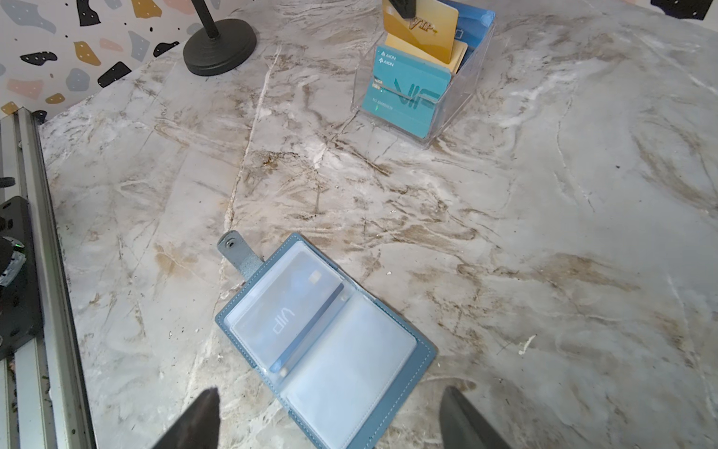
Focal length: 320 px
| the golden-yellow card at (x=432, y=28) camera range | 30.8cm |
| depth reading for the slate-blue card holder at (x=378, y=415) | 22.6cm |
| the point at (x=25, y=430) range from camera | 24.0cm |
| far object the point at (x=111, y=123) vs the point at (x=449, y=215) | the point at (x=111, y=123) |
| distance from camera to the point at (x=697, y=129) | 31.9cm |
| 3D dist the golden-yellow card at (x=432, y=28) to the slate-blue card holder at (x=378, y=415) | 31.5cm |
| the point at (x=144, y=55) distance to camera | 53.8cm |
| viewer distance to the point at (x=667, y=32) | 38.3cm |
